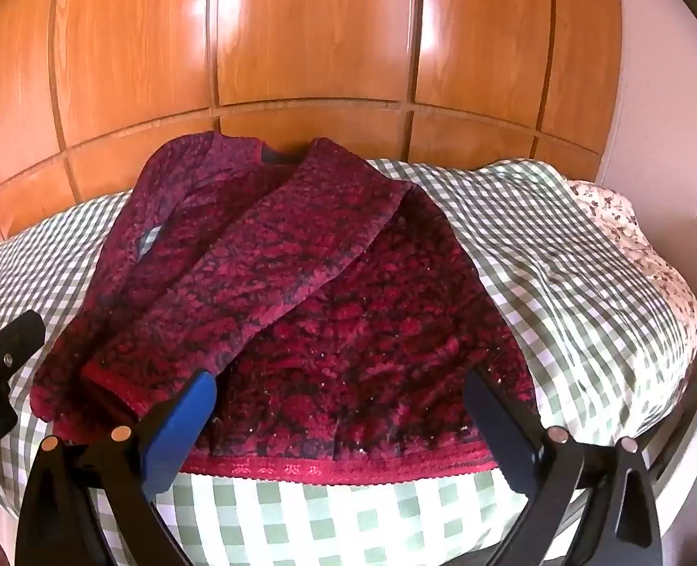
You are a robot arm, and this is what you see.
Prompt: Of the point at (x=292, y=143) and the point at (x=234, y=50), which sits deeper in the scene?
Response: The point at (x=292, y=143) is further away.

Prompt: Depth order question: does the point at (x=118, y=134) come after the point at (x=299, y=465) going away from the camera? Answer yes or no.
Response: Yes.

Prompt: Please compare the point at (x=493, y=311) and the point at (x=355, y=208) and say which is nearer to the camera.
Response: The point at (x=493, y=311).

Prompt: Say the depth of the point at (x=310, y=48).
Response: The depth is 409 mm.

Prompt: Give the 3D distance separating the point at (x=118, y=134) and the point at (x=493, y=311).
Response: ~673 mm

